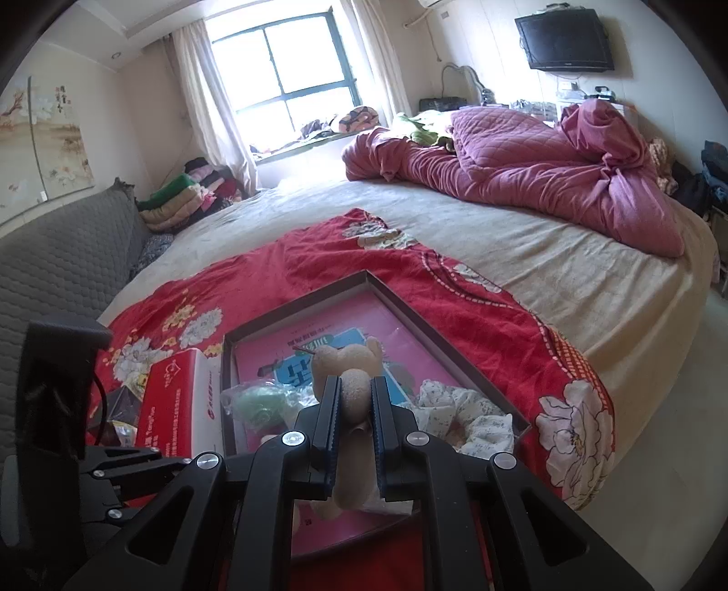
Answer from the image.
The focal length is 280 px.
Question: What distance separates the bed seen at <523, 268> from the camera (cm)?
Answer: 35.8 cm.

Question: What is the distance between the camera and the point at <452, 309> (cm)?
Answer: 32.3 cm.

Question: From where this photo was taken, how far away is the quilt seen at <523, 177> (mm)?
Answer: 491 mm.

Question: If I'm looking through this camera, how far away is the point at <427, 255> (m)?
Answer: 0.437 m.

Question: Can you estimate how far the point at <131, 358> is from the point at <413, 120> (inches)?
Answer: 53.0 in.

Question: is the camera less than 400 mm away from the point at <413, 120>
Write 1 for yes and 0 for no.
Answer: 0

